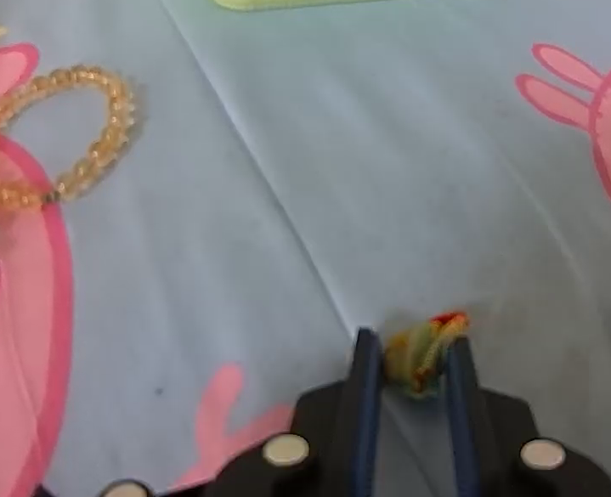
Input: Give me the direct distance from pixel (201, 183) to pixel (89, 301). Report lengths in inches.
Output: Approximately 1.9 in.
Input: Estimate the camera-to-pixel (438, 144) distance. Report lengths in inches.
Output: 6.9 in from the camera.
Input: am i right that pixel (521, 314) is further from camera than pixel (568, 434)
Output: Yes
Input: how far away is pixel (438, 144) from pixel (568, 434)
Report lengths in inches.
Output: Straight line: 4.1 in.
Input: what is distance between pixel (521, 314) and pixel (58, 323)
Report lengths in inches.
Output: ~4.9 in
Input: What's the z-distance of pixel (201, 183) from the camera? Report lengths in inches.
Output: 6.1 in.
